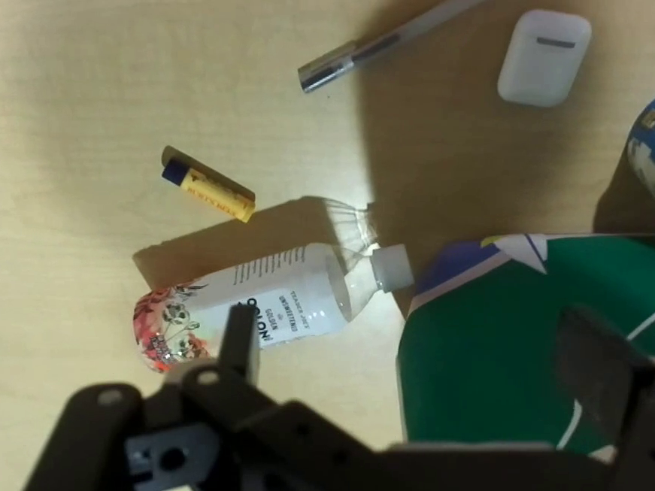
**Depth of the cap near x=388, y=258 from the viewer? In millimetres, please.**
Depth: 408 millimetres.

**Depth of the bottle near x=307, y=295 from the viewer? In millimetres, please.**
Depth: 372 millimetres.

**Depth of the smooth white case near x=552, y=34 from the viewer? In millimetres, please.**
Depth: 312 millimetres.

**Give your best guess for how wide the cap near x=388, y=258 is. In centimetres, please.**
The cap near x=388, y=258: about 2.9 centimetres.

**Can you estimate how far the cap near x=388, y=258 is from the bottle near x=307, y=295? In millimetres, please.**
Somewhere around 75 millimetres.

